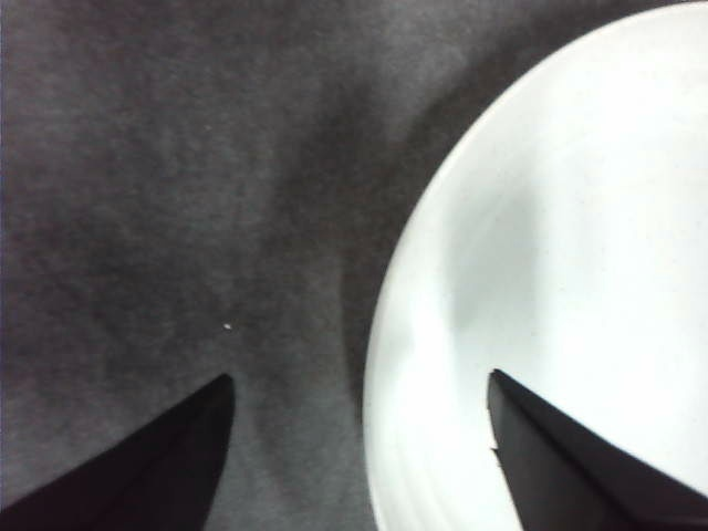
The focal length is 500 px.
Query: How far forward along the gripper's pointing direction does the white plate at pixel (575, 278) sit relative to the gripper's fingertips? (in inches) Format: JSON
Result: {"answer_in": 1.1}
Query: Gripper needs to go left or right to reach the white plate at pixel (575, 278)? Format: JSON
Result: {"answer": "right"}
